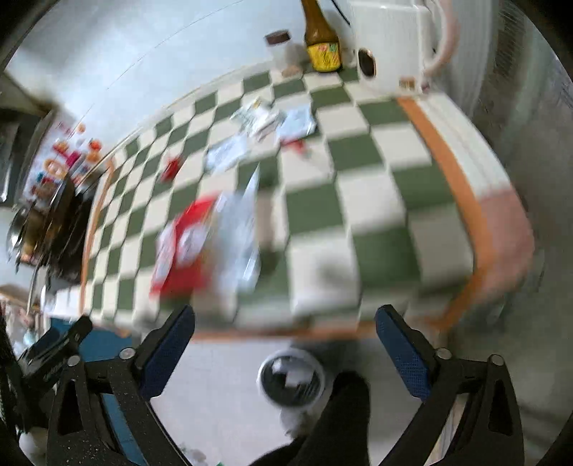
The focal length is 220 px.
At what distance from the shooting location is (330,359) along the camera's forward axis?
89.3 cm

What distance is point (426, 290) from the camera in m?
0.211

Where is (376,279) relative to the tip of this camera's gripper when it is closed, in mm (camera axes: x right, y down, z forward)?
(99, 5, 99)

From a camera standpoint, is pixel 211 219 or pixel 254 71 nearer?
pixel 211 219

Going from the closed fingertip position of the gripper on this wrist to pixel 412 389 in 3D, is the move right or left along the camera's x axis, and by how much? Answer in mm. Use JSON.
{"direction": "right", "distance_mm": 50}

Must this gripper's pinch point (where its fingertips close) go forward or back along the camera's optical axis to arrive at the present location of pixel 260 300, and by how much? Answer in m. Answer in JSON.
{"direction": "forward", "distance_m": 0.131}

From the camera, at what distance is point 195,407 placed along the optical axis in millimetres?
967

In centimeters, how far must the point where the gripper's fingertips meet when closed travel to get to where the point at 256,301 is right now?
14.2

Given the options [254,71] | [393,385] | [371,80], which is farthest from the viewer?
[393,385]

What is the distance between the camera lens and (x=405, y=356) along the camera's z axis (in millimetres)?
76

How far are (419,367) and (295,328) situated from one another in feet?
0.644

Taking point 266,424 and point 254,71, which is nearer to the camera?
point 254,71

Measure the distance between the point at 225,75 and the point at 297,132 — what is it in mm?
316

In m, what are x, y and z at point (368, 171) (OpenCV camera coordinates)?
(0.112, -0.095, 0.274)

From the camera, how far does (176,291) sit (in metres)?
0.302

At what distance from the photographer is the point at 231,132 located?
38.7 centimetres

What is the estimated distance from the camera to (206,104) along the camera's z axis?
1.534 feet

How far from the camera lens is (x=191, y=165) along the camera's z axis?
0.391 meters

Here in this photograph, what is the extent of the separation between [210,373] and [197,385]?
0.473ft

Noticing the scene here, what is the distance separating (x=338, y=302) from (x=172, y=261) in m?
0.260

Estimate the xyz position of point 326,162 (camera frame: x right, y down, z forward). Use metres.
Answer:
(0.058, -0.114, 0.298)

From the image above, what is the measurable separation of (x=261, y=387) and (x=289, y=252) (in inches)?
26.45

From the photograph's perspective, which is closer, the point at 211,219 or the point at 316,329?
the point at 316,329

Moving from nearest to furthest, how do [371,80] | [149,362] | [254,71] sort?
[149,362], [371,80], [254,71]

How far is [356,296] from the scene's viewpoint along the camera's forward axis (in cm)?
23.0

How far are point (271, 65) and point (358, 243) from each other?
0.487 metres

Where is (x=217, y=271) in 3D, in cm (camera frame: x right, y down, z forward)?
(-9.3, 4.0, 28.9)
